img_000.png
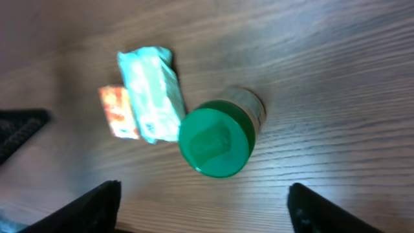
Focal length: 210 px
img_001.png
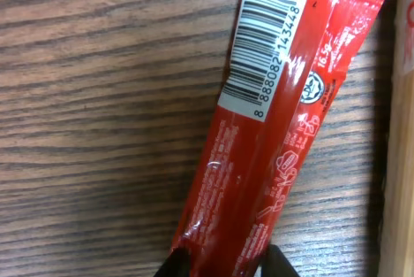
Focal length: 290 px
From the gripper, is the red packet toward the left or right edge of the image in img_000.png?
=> left
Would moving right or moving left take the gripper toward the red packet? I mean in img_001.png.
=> right
